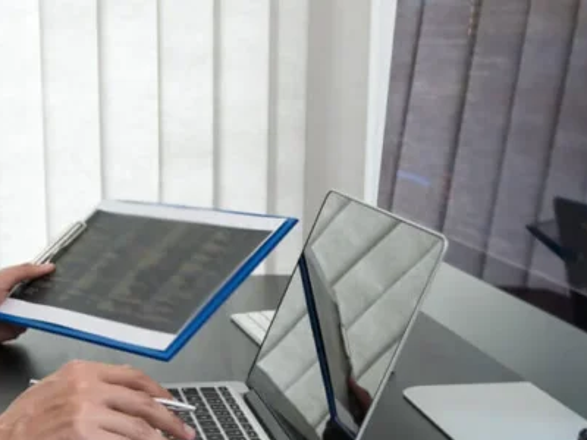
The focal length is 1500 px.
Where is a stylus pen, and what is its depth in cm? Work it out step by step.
Position in the image: (157, 399)
Endpoints: (31, 380), (195, 408)
Span in the image = sqrt((195 - 31)^2 + (408 - 380)^2) = 166 px
Actual span: about 13.8 cm
Depth = focal length * actual span / span in the image = 1500 * 13.8 / 166 = 124.7 cm
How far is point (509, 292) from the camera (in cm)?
124.9
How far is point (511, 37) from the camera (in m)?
1.231
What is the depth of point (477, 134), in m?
1.305
